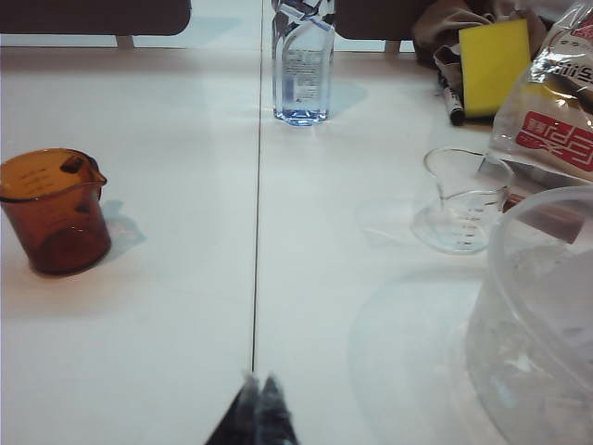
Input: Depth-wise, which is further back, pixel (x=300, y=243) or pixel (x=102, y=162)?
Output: pixel (x=102, y=162)
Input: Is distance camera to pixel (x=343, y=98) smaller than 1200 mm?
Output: yes
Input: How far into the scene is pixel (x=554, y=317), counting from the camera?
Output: 190 mm
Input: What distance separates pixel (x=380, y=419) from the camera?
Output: 203 mm
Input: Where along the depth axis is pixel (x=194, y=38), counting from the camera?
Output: 682 mm
